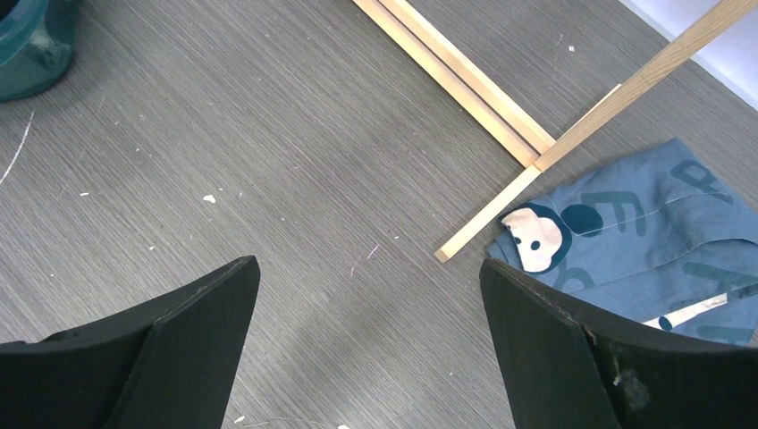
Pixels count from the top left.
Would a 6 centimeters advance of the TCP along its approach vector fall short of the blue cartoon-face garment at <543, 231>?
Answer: Yes
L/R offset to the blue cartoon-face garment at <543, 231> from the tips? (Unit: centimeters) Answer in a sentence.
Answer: The TCP must translate sideways to align with the blue cartoon-face garment at <543, 231>, by 14.9 centimeters to the right.
